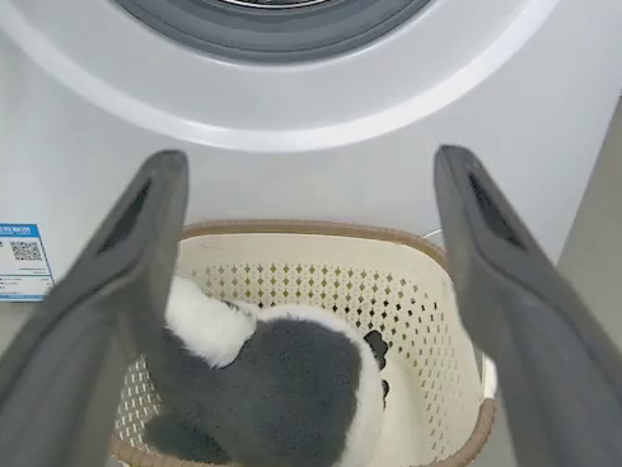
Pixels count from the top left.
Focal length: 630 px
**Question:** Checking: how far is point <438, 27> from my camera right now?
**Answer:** 48.3 cm.

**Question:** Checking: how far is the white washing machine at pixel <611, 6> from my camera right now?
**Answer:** 45.1 cm.

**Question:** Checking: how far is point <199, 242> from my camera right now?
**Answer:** 59.1 cm.

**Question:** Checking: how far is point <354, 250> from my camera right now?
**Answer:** 60.0 cm.

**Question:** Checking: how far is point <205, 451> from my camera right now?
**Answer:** 55.7 cm.

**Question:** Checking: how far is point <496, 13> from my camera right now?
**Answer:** 47.3 cm.

